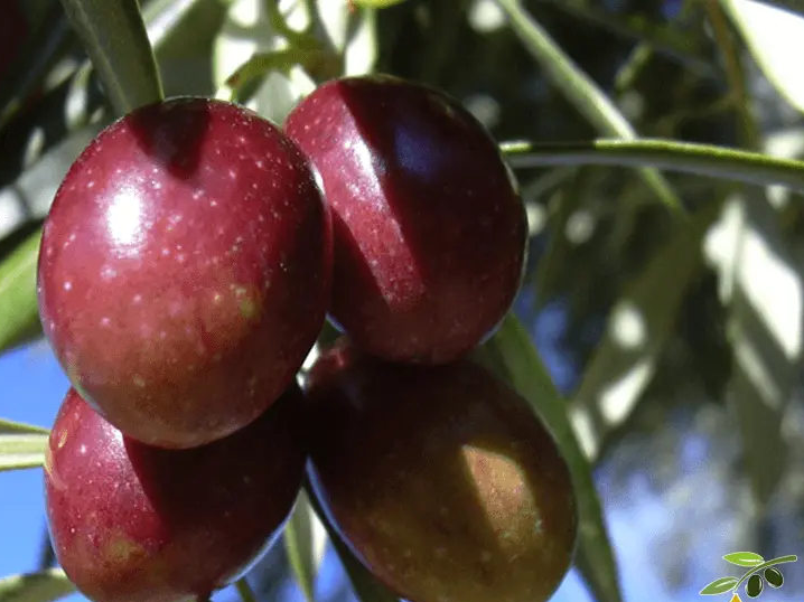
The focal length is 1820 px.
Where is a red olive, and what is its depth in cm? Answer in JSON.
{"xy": [185, 270], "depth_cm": 11.1}
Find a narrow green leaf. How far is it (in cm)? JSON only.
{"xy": [577, 461], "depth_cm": 15.5}
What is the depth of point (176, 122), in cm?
11.6
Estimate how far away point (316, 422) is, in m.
0.13
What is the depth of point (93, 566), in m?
0.12
